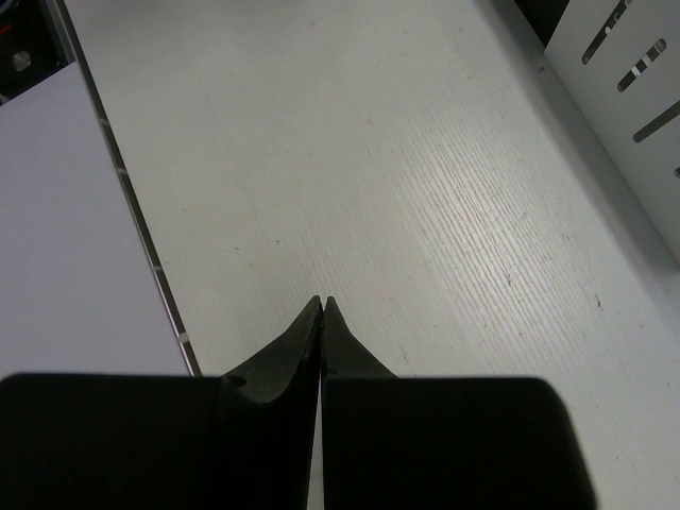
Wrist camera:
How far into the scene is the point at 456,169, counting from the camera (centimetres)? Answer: Its depth is about 31.5 centimetres.
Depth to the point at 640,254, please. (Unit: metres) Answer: 0.286 metres from the camera.
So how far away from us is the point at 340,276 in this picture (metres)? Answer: 0.323 metres.
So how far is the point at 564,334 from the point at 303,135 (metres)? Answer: Roughly 0.248 metres in a straight line.
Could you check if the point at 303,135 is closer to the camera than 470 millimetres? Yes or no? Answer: Yes.
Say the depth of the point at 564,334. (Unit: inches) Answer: The point at 564,334 sits about 11.4 inches away.
